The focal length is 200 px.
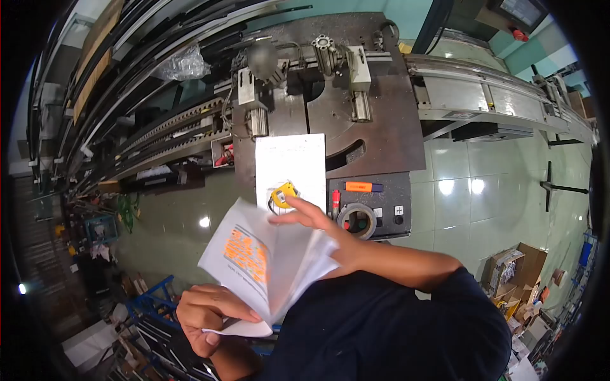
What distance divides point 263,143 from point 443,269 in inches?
22.16

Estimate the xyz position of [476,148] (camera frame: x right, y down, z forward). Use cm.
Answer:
(145.5, -37.4, 116.9)

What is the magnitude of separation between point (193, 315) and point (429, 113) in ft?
2.501

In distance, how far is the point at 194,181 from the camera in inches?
66.86

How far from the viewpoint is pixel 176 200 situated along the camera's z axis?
1.821m

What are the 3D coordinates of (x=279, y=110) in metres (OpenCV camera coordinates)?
(-0.082, -0.249, 0.559)

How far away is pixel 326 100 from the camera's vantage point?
53.4 cm

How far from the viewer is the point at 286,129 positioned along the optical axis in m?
0.561

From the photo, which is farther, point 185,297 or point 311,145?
point 311,145

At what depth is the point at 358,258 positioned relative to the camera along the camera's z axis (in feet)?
0.958

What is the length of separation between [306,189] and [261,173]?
14.1 cm

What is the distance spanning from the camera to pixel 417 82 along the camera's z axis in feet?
1.812

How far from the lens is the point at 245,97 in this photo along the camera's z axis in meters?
0.471

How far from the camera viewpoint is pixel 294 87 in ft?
1.770

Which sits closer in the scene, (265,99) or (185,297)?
(185,297)

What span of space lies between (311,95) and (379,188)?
0.407 m

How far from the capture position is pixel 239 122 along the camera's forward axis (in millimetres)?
577

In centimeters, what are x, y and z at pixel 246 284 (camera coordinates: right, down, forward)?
(-5.3, 8.3, 15.6)

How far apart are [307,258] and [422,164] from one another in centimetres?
49.0

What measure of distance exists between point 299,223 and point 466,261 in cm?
191.1
